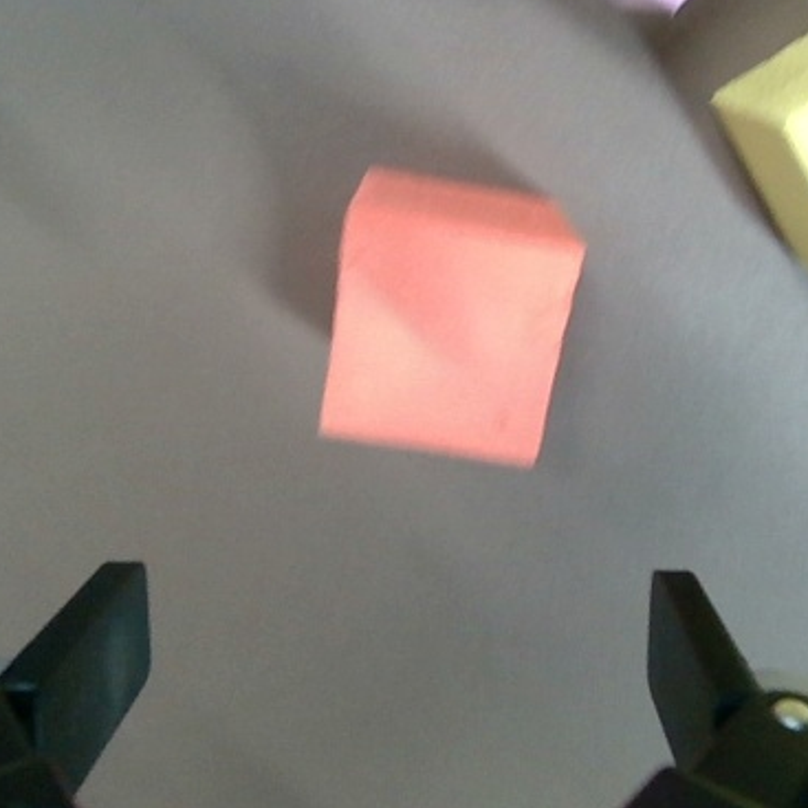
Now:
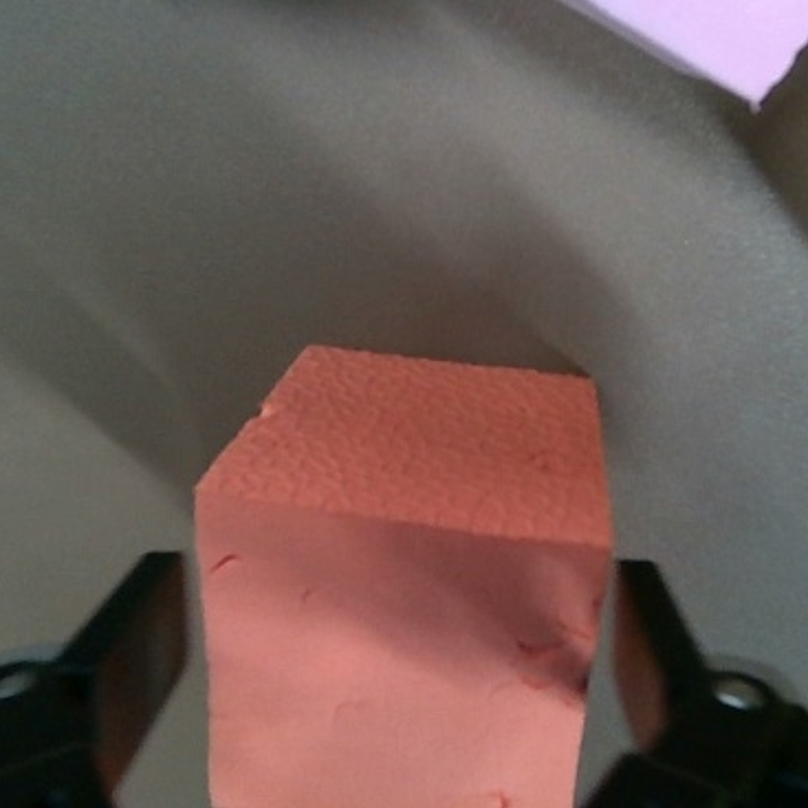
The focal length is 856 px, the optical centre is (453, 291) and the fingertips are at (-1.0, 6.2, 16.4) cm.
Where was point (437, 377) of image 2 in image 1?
[459, 188]
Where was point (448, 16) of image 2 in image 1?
out of view
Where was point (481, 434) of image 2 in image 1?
[493, 210]
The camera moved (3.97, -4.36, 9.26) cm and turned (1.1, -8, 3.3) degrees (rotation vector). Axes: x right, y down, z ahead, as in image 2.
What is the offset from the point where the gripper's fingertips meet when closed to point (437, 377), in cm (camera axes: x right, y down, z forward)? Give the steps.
Match in image 1: (459, 188)
Lens distortion: small
With the camera's turn undone = (459, 188) rotated by (-1.1, 8, -3.3) degrees = (574, 200)
Shift in y = 200 - 377 = -177 px
Pixels from centre = 200 - 291 = -91 px
Depth = (focal length · move down - pixels from centre · move ahead) / shift = (856 · (-4.36) - (-91) · 9.26) / (-177) = (-3732.16 - (-842.66)) / (-177) = -2889.5 / (-177) = 16.3 cm
Right of the camera = (x - centre x) · depth / focal length = (437 - 453) · 16.3 / 856 = -0.3 cm
Down from the camera = (y - centre y) · depth / focal length = (377 - 291) · 16.3 / 856 = 1.6 cm
From the fingertips = (right, down, depth) - fingertips = (-0.3, 1.6, 16.3) - (-1.0, 6.2, 16.4) = (0.7, -4.6, -0.1) cm
Would the fingertips close on that exact spot? no
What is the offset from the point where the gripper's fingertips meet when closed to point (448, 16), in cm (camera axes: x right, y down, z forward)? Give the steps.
Match in image 1: out of view, so can't triangulate
Depth by eye ≈ 15.5 cm
Right of the camera = (x - centre x) · depth / focal length = (448 - 453) · 15.5 / 856 = -0.1 cm
Down from the camera = (y - centre y) · depth / focal length = (16 - 291) · 15.5 / 856 = -5.0 cm
From the fingertips = (right, down, depth) - fingertips = (-0.1, -5.0, 15.5) - (-1.0, 6.2, 16.4) = (0.9, -11.2, -0.9) cm
Would the fingertips close on that exact spot? no
